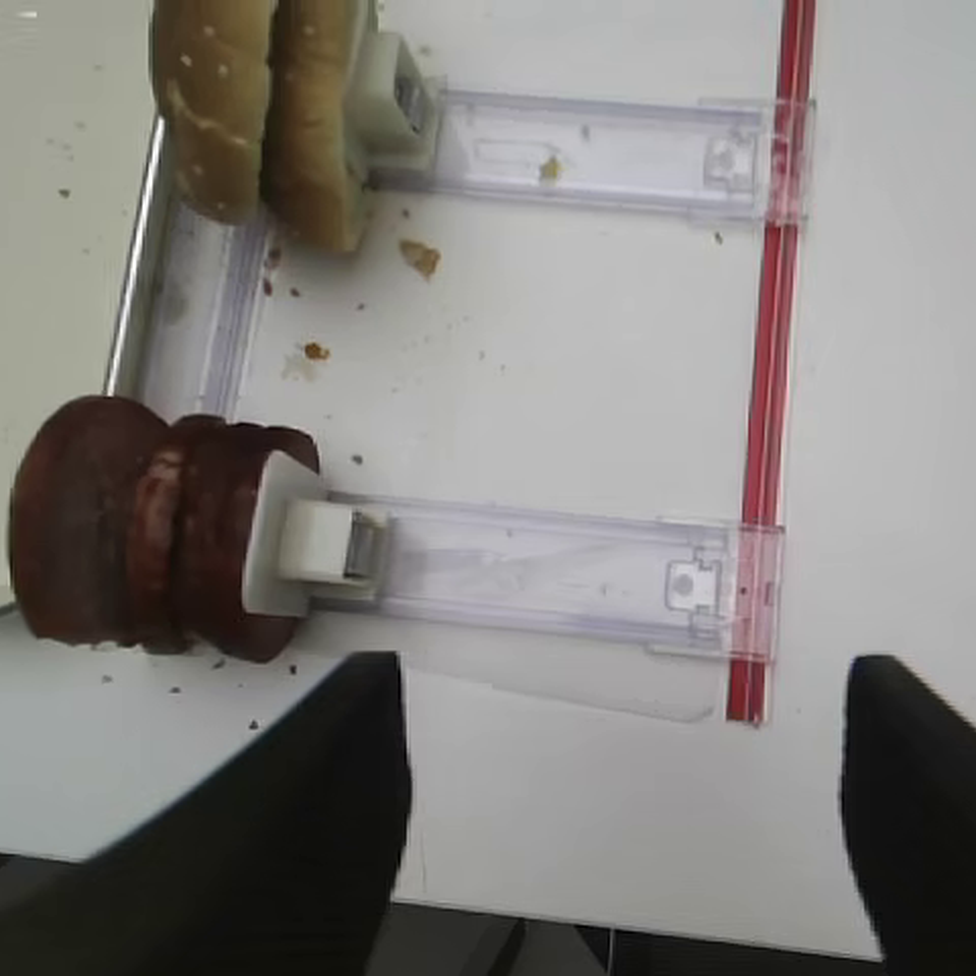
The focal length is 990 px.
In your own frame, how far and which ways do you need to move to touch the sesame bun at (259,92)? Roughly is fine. Left 0.08 m, then up 0.07 m, then forward 0.14 m
